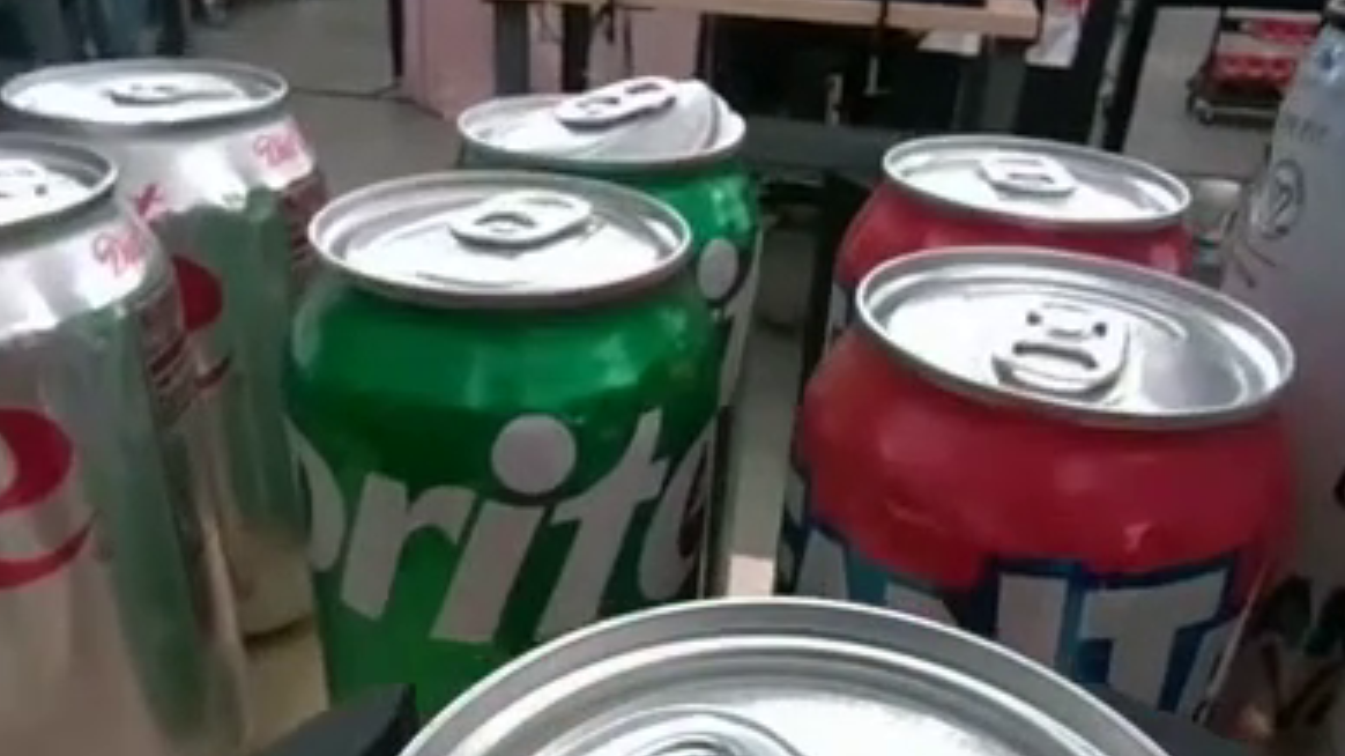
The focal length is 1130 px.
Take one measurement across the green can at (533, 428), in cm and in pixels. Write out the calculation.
Actual size ≈ 5.9 cm
Endpoints: (299, 461), (714, 404)
Size in the image = √((714 - 299)² + (461 - 404)²) = 419 px
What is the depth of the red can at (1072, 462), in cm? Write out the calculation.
Actual size ≈ 6.0 cm
Endpoints: (812, 383), (1283, 527)
Size in the image = √((1283 - 812)² + (527 - 383)²) = 493 px
Distance from the camera = focal length × actual size / size in the image = 1130 × 6.0 / 493 = 13.8 cm
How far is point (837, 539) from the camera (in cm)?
14.4
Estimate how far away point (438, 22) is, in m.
3.80
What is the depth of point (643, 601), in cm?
16.7
